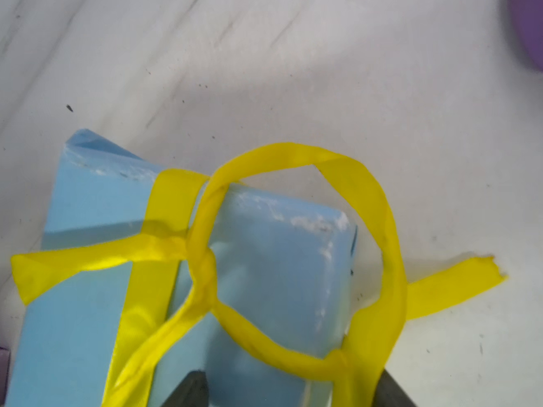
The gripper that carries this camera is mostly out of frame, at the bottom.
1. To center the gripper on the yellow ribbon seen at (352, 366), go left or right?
The answer is right.
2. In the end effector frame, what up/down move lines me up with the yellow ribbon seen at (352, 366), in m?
Go 0.011m up.
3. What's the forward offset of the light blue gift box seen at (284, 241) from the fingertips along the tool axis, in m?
About 0.018m along the axis.
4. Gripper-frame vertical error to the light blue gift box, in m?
Around 0.042m up, I think.
